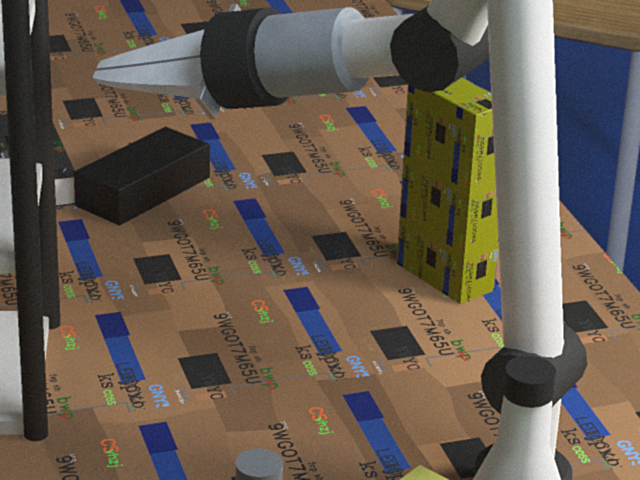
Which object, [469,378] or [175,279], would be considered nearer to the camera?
[469,378]

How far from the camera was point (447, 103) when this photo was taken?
1.558 m

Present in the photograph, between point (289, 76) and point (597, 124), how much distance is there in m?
2.227

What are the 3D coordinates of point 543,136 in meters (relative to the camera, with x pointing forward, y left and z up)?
(1.234, -0.146, 0.067)

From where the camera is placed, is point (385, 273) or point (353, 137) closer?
point (385, 273)

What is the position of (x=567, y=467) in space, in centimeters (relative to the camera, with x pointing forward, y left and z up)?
(136.7, -17.8, -16.4)

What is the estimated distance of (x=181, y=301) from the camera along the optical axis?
1.612m

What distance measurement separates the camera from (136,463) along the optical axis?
1.412m

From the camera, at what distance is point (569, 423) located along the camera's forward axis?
1476 mm

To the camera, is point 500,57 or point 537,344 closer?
point 500,57

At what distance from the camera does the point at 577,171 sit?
332.9 centimetres

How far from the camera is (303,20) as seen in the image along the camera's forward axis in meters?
1.331

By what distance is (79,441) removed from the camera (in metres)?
1.433

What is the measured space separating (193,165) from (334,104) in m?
0.233

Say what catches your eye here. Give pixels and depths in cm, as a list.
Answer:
- box [449,191]: 158.9 cm

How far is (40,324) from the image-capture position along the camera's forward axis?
4.542 ft

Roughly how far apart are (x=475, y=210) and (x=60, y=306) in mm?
358

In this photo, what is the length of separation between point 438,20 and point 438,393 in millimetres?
362
